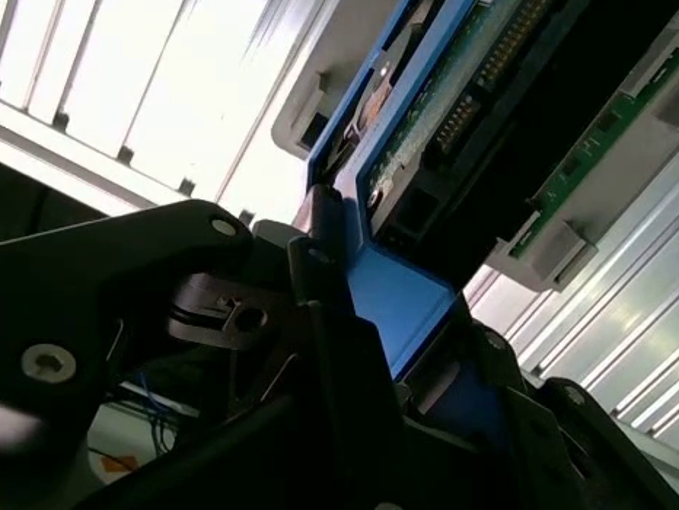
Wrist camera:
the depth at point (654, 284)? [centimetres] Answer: approximately 38.8 cm
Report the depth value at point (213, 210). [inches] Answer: approximately 4.5 in
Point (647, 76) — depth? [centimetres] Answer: approximately 29.8 cm
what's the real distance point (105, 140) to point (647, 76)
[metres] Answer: approximately 0.298 m
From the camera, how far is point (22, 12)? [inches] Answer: approximately 12.1 in
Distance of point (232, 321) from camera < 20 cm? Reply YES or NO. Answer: YES
